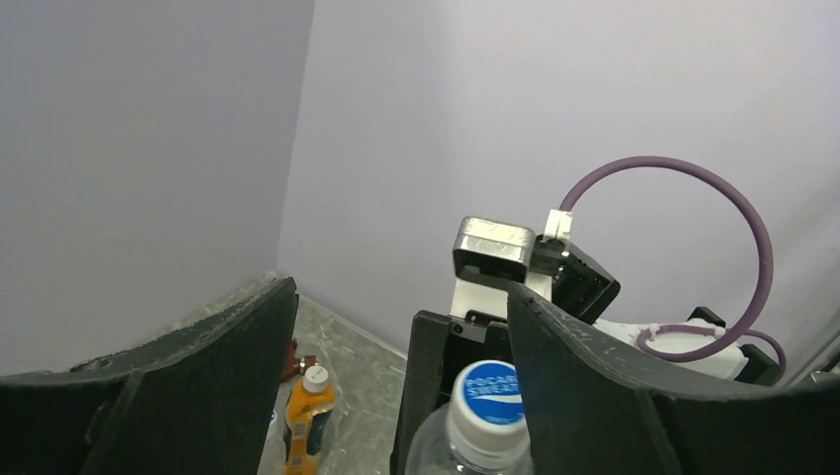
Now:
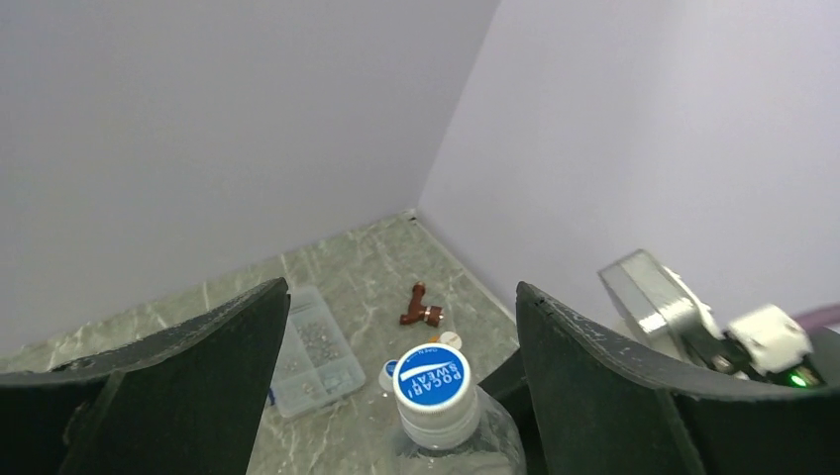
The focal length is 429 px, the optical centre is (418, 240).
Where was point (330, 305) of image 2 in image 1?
hidden
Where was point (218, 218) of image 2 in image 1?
[36, 321]
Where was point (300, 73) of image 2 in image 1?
[110, 153]
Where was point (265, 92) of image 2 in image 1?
[72, 176]
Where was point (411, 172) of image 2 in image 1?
[260, 234]
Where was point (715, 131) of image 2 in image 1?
[499, 144]
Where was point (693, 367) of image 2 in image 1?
on the gripper
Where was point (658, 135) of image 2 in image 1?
[460, 155]
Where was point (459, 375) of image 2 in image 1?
moved
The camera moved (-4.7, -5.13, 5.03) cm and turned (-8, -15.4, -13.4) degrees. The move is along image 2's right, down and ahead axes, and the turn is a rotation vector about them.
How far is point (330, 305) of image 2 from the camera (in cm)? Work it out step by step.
In image 1: hidden, so can't triangulate
Depth by eye ≈ 79.1 cm
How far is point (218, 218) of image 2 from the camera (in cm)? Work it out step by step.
In image 1: (36, 321)
Lens distortion: small
With the camera's turn undone = (36, 321) rotated by (8, 15.4, 13.4) degrees = (206, 189)
Parallax in y = 189 - 218 = -29 px
Pixels from centre = 189 - 240 = -51 px
Depth = (focal length * move down - pixels from centre * move ahead) / parallax = (429 * (-5.13) - (-51) * 5.03) / (-29) = (-2200.77 - (-256.53)) / (-29) = -1944.24 / (-29) = 67.0 cm
